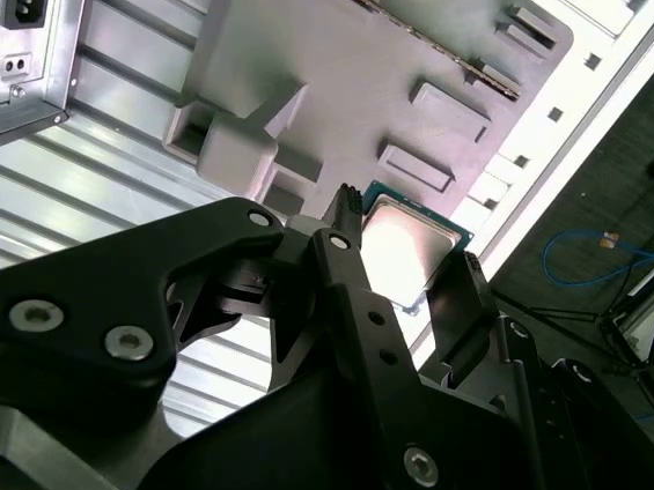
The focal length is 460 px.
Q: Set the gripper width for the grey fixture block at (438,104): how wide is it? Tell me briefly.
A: Something like 0.019 m.
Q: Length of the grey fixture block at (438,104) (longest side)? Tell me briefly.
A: Probably 0.056 m.
